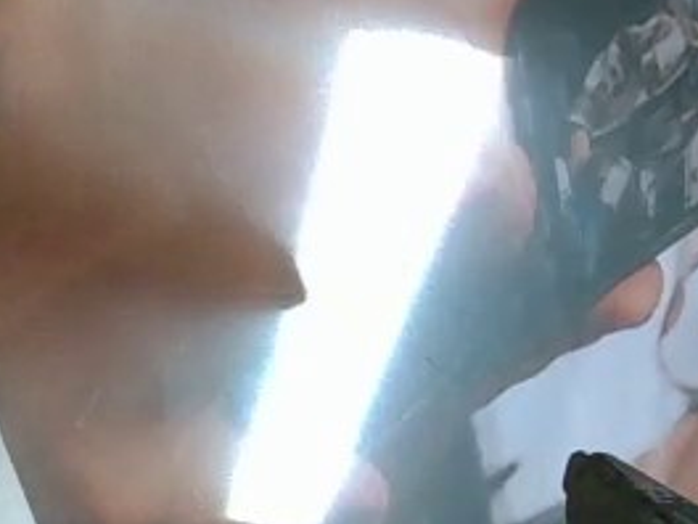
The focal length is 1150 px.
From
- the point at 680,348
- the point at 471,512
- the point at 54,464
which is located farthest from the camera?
the point at 680,348

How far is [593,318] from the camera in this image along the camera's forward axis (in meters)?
0.230

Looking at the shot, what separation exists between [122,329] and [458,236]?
2.54 inches

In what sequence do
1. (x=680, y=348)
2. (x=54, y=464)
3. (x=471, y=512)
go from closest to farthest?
1. (x=54, y=464)
2. (x=471, y=512)
3. (x=680, y=348)

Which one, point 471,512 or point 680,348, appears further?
point 680,348

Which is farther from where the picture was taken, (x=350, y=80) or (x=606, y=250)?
(x=606, y=250)

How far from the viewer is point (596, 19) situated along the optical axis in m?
0.204

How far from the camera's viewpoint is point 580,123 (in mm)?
210

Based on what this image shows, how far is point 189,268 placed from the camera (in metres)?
0.166

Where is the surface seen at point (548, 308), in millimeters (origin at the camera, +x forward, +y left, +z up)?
(220, -37, -9)

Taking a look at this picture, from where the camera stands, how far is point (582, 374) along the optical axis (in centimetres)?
23.3

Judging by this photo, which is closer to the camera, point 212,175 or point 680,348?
point 212,175

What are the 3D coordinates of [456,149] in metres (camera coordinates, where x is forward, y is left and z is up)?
(0.192, -0.017, 0.018)

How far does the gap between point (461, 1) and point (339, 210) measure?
3.8 cm

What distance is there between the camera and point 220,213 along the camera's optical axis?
16.7 centimetres

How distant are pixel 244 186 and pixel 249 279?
15 millimetres

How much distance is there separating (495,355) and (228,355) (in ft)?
0.197

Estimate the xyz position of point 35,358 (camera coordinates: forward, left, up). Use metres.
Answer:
(0.155, 0.044, -0.013)

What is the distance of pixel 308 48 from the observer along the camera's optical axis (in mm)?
168

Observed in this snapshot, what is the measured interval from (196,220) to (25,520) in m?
0.050

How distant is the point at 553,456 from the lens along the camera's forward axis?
0.774ft

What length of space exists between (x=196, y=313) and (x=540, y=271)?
7.4 cm

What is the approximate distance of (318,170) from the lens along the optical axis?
176 millimetres
